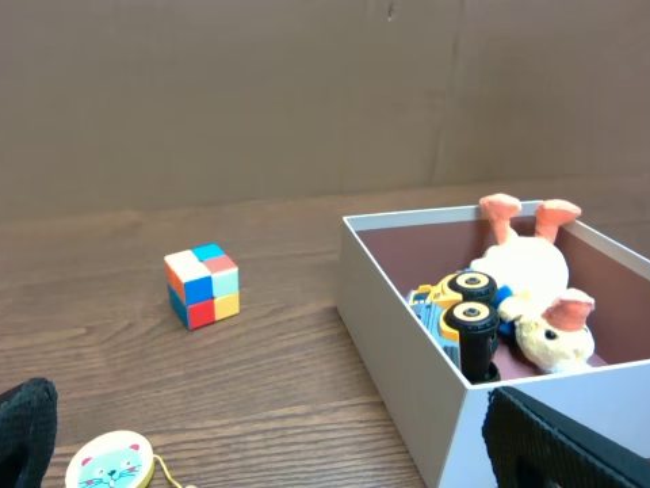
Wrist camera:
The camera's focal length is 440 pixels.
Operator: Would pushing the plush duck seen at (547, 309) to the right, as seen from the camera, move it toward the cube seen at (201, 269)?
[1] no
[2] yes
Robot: [1] no
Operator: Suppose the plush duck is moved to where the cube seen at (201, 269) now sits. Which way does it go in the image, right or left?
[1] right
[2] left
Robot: [2] left
